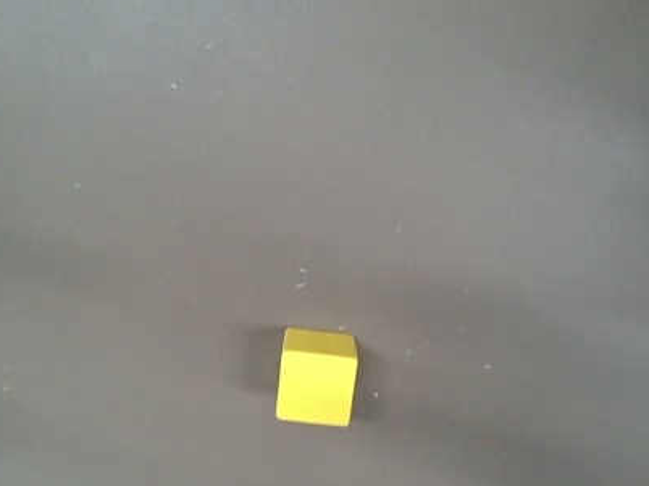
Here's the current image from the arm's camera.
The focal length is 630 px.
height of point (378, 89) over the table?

Its height is 0.0 centimeters.

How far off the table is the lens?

It's 42.7 centimeters up.

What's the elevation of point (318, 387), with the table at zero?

It's 5.1 centimeters up.

